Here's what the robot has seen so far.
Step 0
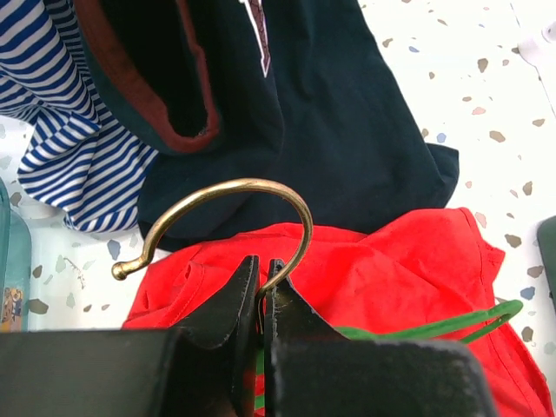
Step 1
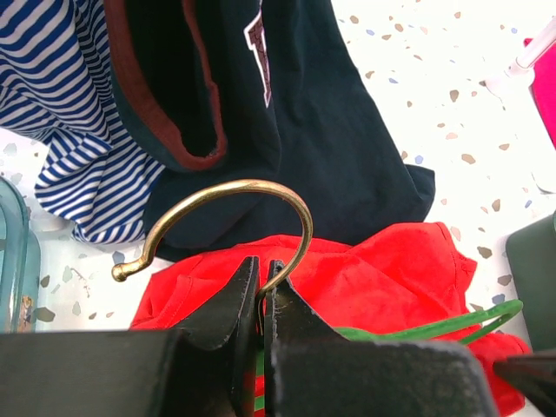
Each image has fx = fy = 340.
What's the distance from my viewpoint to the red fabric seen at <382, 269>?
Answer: about 14.3 inches
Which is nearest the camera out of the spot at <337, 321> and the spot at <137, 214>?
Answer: the spot at <337, 321>
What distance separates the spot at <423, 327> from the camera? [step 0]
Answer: about 11.4 inches
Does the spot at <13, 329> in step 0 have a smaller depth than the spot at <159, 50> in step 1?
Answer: no
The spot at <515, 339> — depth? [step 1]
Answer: about 13.2 inches
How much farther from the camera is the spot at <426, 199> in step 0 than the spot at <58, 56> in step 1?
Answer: 4.6 inches
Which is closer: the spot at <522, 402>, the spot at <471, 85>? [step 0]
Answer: the spot at <522, 402>
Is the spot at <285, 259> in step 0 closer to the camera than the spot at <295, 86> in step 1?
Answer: yes
